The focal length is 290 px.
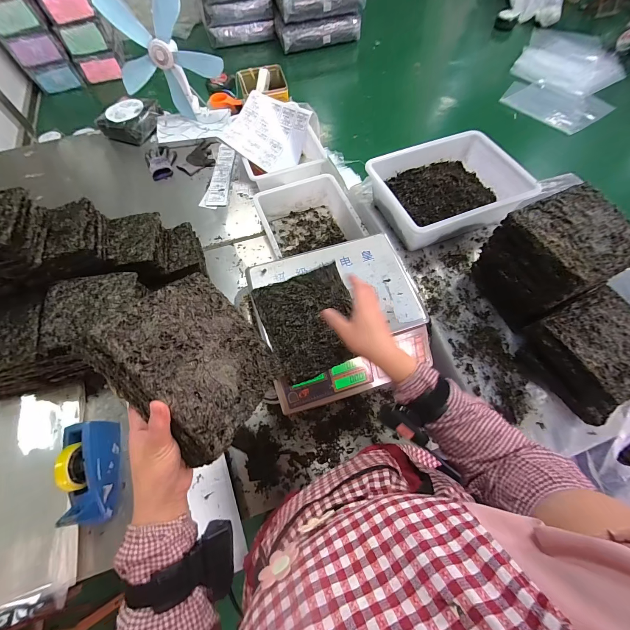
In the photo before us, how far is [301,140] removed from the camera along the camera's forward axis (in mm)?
1073

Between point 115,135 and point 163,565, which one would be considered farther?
point 115,135

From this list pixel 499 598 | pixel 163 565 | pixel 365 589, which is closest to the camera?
pixel 499 598

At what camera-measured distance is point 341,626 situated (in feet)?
0.657

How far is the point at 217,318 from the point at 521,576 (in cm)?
40.1

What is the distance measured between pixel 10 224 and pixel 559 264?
1.087 meters

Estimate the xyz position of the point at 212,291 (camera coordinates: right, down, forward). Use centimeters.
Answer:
(-15.6, -3.6, 44.1)

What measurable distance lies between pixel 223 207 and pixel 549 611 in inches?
44.72

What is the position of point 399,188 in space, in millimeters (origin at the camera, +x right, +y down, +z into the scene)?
(228, -343, 787)

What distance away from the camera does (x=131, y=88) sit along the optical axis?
3.664ft

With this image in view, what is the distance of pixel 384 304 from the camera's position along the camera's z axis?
58.4 centimetres

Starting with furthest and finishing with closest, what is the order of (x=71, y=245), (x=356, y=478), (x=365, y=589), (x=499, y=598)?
(x=71, y=245) > (x=356, y=478) > (x=365, y=589) > (x=499, y=598)

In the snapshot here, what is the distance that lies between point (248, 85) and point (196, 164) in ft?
1.396

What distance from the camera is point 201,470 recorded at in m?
0.633

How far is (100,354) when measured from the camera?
1.027 feet

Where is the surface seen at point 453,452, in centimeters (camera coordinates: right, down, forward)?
(18.3, 18.2, 38.2)

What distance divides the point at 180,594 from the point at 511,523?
13.12 inches

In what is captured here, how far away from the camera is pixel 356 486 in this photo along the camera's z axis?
39.7cm

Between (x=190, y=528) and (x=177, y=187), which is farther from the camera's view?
(x=177, y=187)

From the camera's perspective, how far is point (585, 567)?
0.634 ft

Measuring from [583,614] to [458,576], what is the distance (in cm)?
6.6

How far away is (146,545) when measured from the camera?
30.0cm

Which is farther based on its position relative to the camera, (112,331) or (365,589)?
(112,331)
